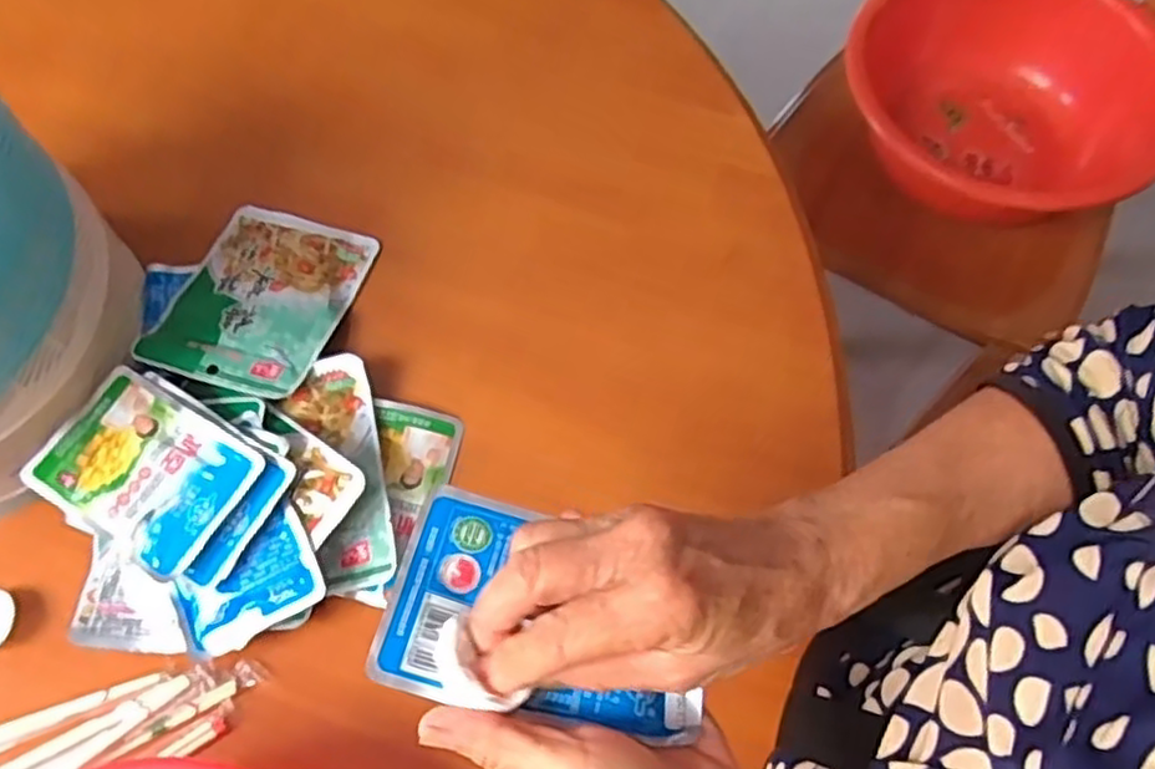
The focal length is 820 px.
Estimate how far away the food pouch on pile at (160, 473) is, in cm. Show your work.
Opposite edges: (74, 420), (218, 530)
Actual size ≈ 10.7 cm
Size in pixels = sqrt((218 - 74)^2 + (530 - 420)^2) = 181 px
Distance from the camera = focal length * actual size / size in pixels = 820 * 10.7 / 181 = 48.5 cm
